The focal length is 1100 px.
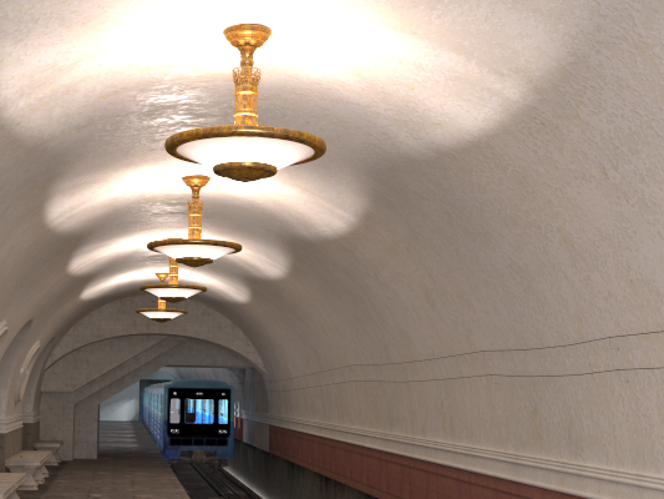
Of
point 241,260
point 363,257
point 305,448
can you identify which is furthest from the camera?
point 305,448

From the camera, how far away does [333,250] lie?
13273 millimetres

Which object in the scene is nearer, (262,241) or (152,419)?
(262,241)

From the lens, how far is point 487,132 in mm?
7593

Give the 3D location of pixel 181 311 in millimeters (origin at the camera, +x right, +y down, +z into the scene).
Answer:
(-2858, 1166, 20772)

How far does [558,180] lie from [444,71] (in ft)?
3.54

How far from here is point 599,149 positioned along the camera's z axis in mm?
6712

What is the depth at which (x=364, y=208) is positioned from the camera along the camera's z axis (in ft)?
36.0

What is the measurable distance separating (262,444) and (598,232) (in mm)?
21405

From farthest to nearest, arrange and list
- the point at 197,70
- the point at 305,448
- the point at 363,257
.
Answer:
the point at 305,448 > the point at 363,257 > the point at 197,70

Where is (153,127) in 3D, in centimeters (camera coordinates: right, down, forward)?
(-150, -102, 929)

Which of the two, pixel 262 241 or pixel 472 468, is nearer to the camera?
pixel 472 468

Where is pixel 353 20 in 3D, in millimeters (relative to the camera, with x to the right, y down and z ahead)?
(119, -1359, 6715)

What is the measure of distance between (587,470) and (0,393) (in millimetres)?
12545

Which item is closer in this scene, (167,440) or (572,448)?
(572,448)

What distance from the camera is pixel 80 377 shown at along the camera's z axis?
26.0 m

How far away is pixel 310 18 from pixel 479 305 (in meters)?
4.24

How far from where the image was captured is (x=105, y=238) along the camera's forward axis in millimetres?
14871

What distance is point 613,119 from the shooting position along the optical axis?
6.34m

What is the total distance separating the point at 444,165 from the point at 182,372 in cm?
4974

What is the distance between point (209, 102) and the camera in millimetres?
8716

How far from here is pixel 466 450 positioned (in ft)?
37.9

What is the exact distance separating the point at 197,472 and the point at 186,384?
22.1ft
